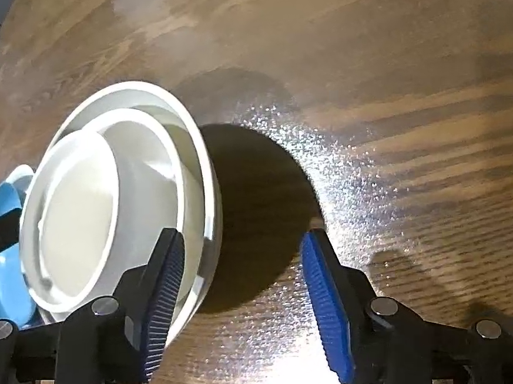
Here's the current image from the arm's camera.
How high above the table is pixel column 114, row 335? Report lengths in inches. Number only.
4.1
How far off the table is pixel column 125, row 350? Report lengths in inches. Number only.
4.2
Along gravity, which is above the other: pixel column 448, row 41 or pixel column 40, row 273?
pixel column 40, row 273
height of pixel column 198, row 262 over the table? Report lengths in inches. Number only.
2.1
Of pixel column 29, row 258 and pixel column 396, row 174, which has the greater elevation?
pixel column 29, row 258
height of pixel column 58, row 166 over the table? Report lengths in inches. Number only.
2.7
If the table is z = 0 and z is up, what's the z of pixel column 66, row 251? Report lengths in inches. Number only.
2.5
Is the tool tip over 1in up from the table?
yes
